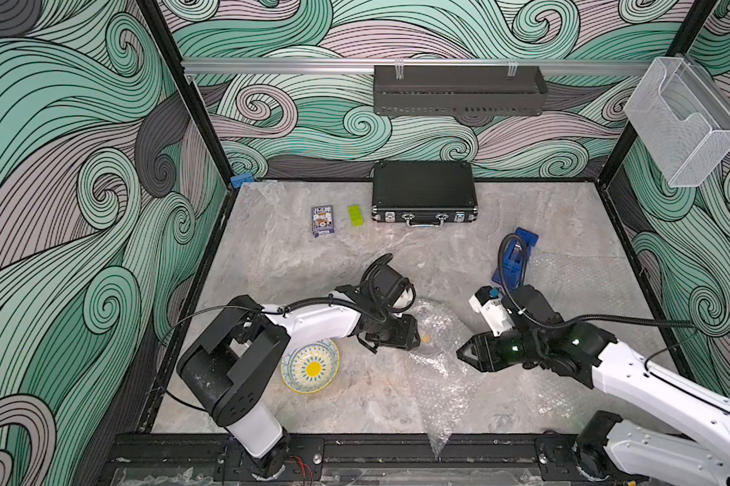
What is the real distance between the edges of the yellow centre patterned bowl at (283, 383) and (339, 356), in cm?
12.1
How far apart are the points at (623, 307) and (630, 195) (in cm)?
37.1
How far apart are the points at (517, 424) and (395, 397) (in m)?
0.252
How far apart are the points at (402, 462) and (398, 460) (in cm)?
0.8
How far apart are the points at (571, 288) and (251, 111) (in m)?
0.980
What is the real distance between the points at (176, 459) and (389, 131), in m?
0.914
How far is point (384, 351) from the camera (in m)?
0.890
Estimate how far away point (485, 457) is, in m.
0.763
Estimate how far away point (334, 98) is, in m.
1.069
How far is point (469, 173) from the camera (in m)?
1.203
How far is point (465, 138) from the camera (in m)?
1.178
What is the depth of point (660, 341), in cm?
90.5
